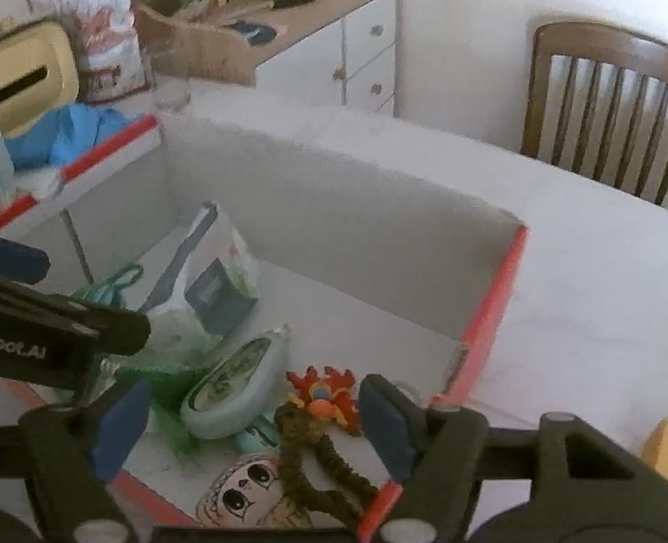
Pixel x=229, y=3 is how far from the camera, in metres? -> 0.868 m
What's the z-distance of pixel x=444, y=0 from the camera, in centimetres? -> 101.3 cm
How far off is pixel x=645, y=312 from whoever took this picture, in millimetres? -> 357 mm
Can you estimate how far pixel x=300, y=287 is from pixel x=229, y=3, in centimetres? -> 73.1 cm
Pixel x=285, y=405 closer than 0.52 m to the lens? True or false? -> true
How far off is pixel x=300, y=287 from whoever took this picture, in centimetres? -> 37.3 cm
